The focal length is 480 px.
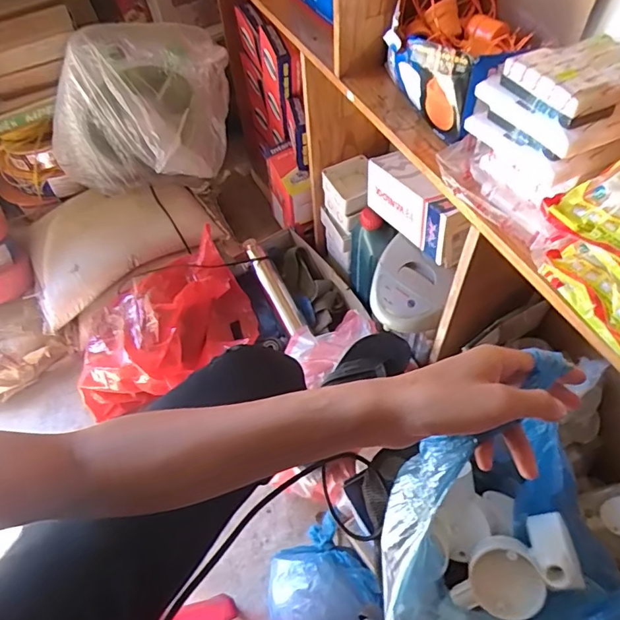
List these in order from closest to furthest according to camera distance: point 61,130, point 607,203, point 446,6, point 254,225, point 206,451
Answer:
1. point 206,451
2. point 607,203
3. point 446,6
4. point 61,130
5. point 254,225

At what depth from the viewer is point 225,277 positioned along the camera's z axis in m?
1.188

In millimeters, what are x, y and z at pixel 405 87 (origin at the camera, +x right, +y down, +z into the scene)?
(139, -323, 698)

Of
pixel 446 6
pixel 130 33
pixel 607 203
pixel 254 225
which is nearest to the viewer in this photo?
pixel 607 203

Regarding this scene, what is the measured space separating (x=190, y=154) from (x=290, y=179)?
26.9cm

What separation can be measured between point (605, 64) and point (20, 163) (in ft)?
4.670

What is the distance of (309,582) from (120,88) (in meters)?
1.133

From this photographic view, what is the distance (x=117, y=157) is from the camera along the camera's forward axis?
4.156 ft

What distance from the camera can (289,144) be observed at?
3.888ft

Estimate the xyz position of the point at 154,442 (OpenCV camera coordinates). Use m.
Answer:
(-0.115, 0.099, 0.357)

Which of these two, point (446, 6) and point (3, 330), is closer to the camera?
point (446, 6)

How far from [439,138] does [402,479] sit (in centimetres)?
46.6

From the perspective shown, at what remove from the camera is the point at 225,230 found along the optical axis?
4.438ft

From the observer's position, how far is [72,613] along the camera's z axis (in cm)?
43.1

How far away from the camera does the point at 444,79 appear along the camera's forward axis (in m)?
0.609

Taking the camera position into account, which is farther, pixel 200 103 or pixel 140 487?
pixel 200 103

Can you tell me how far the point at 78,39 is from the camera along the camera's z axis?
1.053 metres

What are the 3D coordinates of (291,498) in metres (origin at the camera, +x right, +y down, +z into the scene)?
(-0.042, 0.419, 1.063)

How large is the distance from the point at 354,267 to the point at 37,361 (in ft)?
2.858

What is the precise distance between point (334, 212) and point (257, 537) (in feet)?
2.421

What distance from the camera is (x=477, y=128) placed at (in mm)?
553

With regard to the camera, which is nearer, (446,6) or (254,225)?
(446,6)

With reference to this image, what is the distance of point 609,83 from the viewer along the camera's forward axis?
1.414 feet
